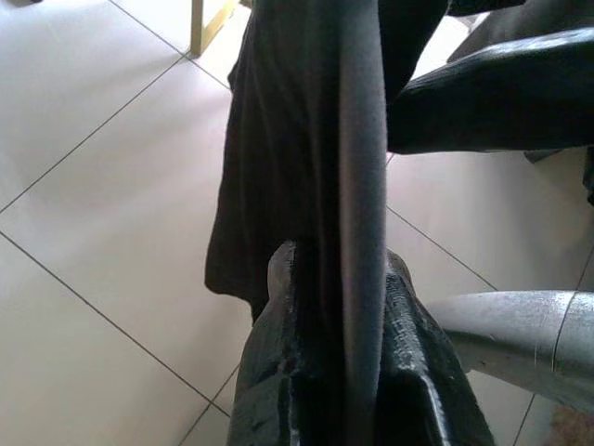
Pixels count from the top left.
<question>camera to pixel column 19, row 240 longer than camera to pixel column 519, row 314?</question>
<answer>yes</answer>
<question>Please determine how far apart pixel column 519, row 314 and pixel column 82, row 59 are. A rough figure will do.</question>
<answer>Roughly 976 mm in a straight line.</answer>
<question>Given pixel column 305, row 320 and pixel column 82, row 59, return the one closer to the camera.</question>
<answer>Pretty sure it's pixel column 305, row 320.</answer>
<question>Checking: how far is pixel column 77, row 17 from my camera right now? A rough figure will do.</question>
<answer>About 875 mm.</answer>
<question>distance pixel column 305, row 320 and pixel column 342, row 85
A rough figure will do.</question>
<answer>39 mm or so.</answer>
